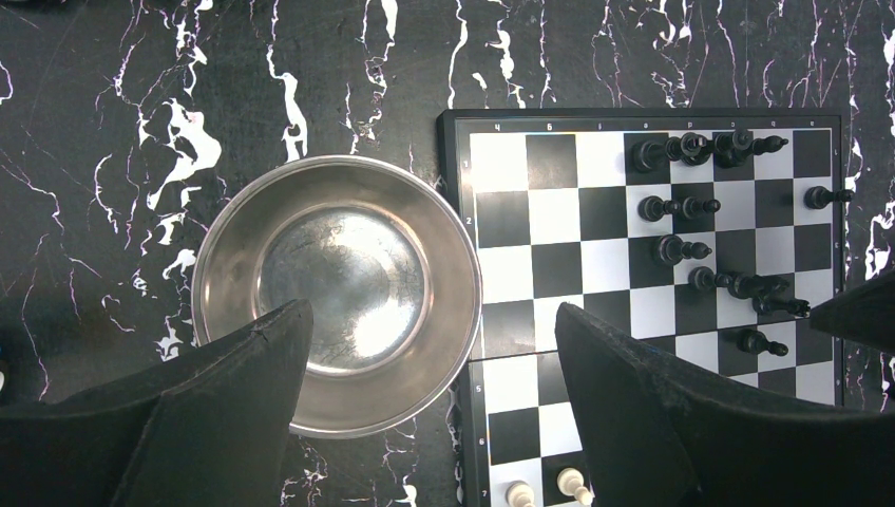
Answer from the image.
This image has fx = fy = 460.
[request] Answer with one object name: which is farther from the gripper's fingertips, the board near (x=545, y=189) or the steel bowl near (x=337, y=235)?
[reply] The board
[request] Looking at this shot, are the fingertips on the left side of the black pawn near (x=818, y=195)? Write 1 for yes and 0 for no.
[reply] 1
